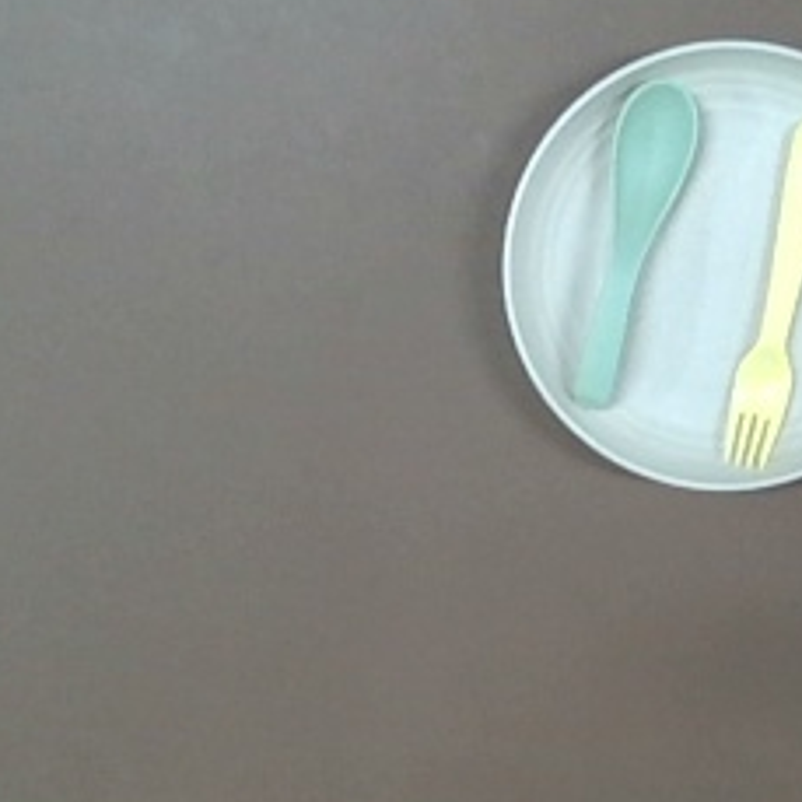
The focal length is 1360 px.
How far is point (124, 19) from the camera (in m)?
0.62
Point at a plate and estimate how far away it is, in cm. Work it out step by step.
Location: (730, 264)
Opposite edges: (728, 43), (728, 492)
Apparent size = 492 - 43 = 449 px
True size ~ 20.4 cm
Depth = focal length * true size / apparent size = 1360 * 20.4 / 449 = 61.8 cm
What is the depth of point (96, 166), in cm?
62.5
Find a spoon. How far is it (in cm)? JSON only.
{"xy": [632, 239], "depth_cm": 61.4}
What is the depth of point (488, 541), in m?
0.65
